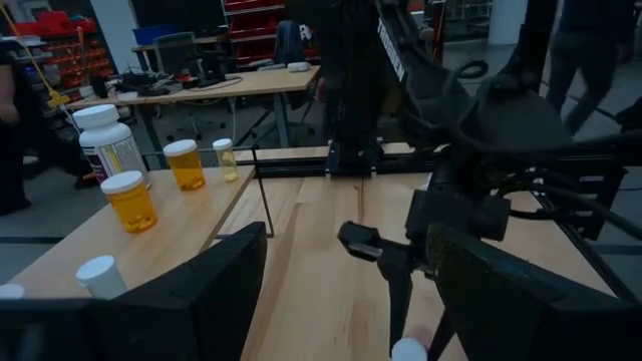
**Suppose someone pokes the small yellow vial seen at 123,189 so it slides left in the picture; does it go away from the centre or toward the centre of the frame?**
Away from the centre.

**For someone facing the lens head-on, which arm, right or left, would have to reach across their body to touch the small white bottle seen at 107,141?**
Left.

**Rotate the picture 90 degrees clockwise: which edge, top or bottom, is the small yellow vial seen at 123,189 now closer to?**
Top.

